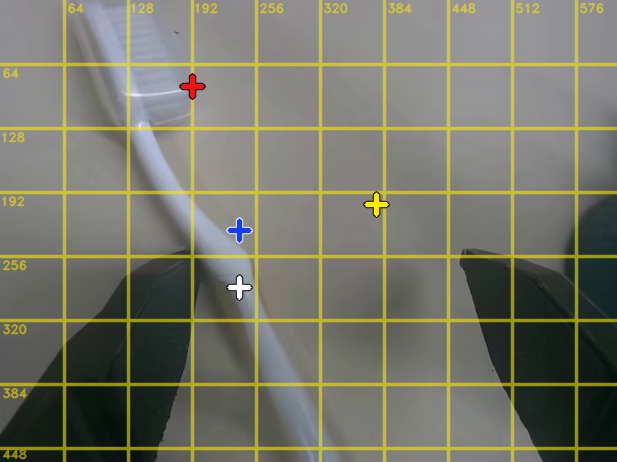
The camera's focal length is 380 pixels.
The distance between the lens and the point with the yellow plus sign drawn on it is 0.11 meters.
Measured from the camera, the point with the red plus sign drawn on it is 0.10 meters away.
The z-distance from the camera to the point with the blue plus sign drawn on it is 0.10 meters.
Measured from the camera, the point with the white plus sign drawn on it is 0.09 meters away.
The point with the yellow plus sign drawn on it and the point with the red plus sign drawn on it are 0.06 meters apart.
